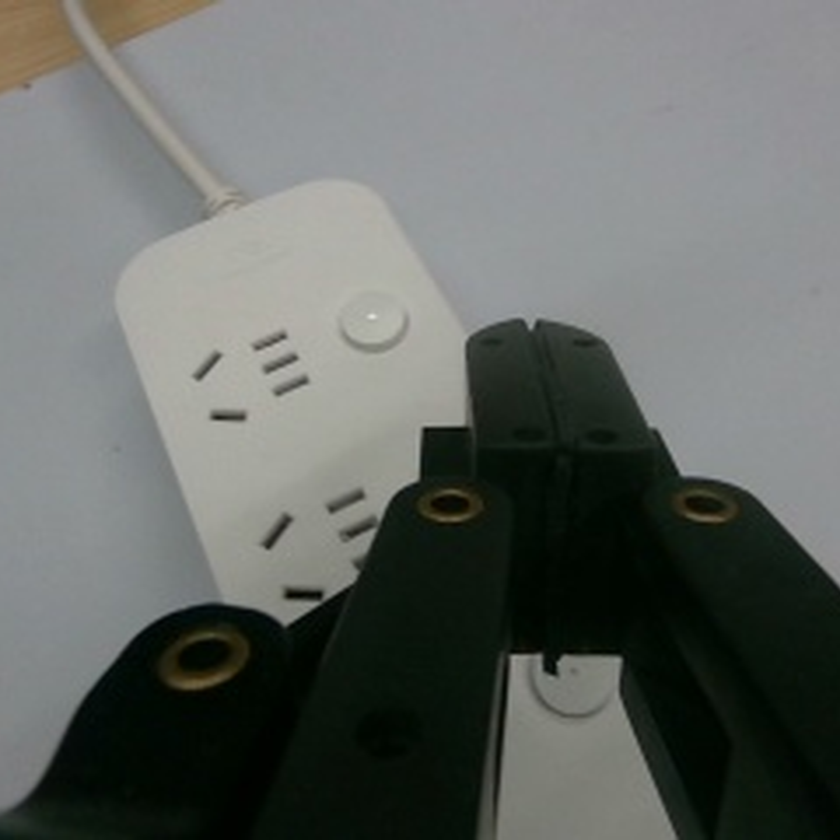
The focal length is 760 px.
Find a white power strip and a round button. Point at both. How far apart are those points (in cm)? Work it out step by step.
White power strip: pixel (288, 320), depth ≈ 16.8 cm
Round button: pixel (376, 316), depth ≈ 16.6 cm
Offset in the image plane ≈ 2.0 cm
Depth offset = 16.8 − 16.6 = 0.2 cm
Straight-line distance = √(offset in the image plane² + depth offset²) = √(2.0² + 0.2²) = 2.0 cm
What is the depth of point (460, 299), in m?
0.211
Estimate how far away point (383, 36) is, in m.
0.263
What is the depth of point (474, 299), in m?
0.211
